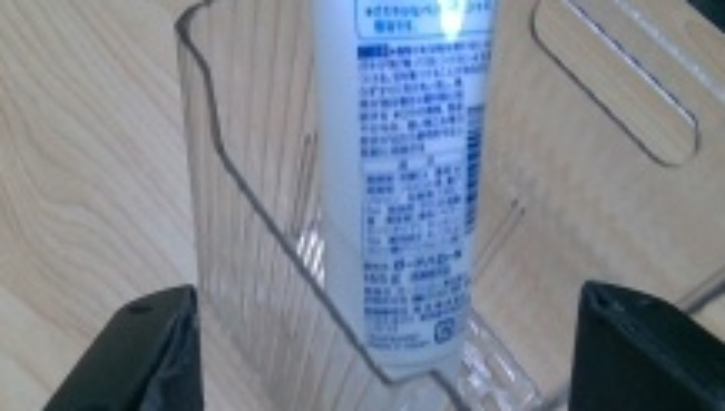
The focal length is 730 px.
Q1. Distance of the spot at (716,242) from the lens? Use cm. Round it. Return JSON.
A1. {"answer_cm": 17}

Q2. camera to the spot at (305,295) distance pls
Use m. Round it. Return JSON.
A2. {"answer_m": 0.15}

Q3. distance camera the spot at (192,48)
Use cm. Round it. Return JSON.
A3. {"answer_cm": 15}

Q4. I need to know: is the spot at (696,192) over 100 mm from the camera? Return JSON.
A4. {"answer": true}

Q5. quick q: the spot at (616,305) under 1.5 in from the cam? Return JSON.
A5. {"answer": false}

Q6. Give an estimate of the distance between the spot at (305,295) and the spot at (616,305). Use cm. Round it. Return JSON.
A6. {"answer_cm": 7}

